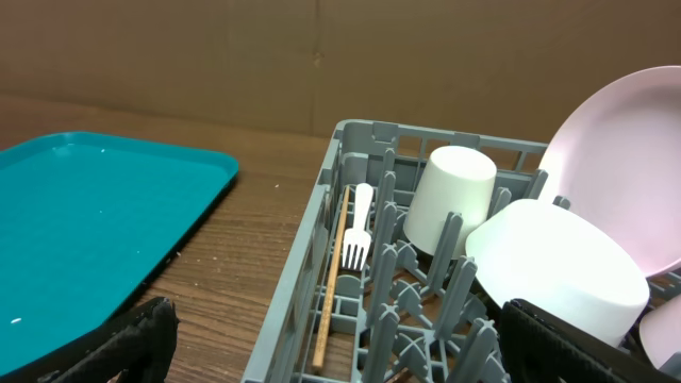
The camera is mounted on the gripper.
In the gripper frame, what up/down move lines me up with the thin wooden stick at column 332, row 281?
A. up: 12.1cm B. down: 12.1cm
B
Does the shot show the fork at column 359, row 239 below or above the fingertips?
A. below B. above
B
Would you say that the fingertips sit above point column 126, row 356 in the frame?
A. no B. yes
B
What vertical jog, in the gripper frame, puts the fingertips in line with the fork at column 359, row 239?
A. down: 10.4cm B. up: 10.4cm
A
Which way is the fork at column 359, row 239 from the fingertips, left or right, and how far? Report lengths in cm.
right: 1.9cm
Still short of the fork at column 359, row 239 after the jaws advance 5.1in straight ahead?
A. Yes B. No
A
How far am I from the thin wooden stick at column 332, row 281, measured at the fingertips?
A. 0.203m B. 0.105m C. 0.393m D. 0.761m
A
